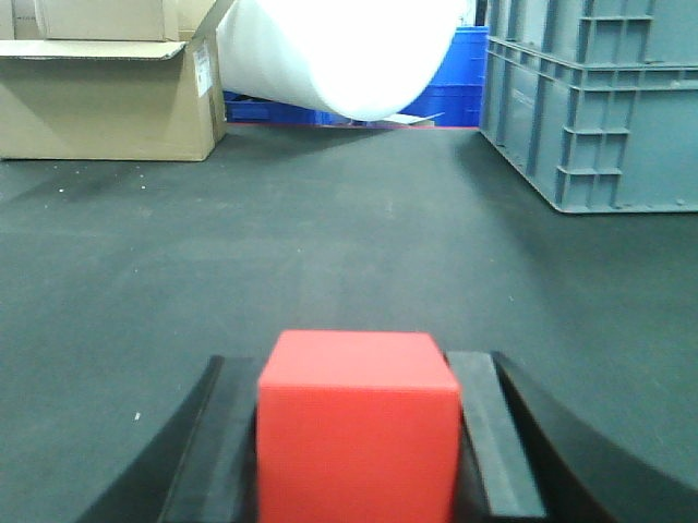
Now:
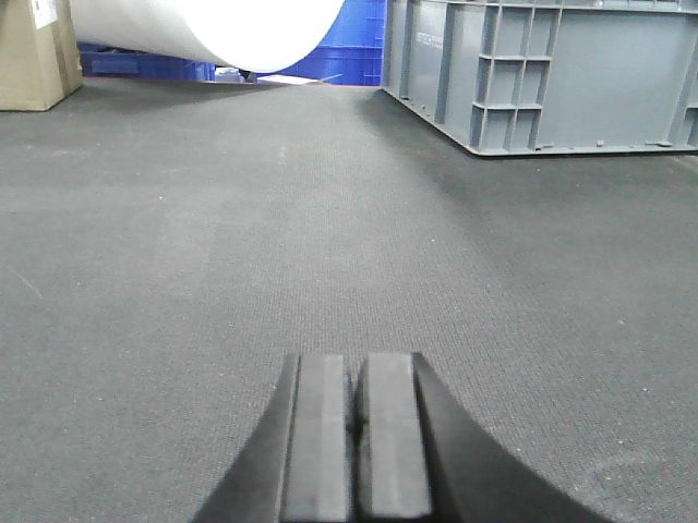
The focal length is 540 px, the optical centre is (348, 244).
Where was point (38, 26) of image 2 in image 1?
[200, 95]
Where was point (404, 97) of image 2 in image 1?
[499, 144]
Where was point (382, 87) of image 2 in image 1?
[480, 130]
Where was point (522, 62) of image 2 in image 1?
[603, 135]
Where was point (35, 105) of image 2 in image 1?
[195, 156]
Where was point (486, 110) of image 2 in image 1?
[569, 175]
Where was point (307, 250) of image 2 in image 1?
[409, 302]
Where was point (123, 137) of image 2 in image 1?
[265, 190]
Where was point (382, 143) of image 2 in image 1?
[476, 195]
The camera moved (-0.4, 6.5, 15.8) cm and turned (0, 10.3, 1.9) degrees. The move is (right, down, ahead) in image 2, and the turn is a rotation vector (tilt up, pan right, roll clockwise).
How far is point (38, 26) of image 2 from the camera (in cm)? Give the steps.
In image 1: (200, 95)
Lens distortion: small
With the camera's turn undone = (200, 95) rotated by (0, -10.3, -1.9) degrees = (84, 92)
Parallax in y = 92 - 26 = 66 px
Pixels from centre = 92 - 244 = -152 px
Depth = (focal length × move down - pixels from centre × move ahead) / parallax = (540 × 6.5 - (-152) × 15.8) / 66 = (3510 - (-2401.6)) / 66 = 5911.6 / 66 = 89.6 cm
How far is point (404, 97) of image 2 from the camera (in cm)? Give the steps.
In image 1: (499, 144)
Lens distortion: small
With the camera's turn undone = (499, 144) rotated by (0, -10.3, -1.9) degrees = (395, 144)
Parallax in y = 144 - 97 = 47 px
Pixels from centre = 144 - 244 = -100 px
Depth = (focal length × move down - pixels from centre × move ahead) / parallax = (540 × 6.5 - (-100) × 15.8) / 47 = (3510 - (-1580)) / 47 = 5090 / 47 = 108.3 cm
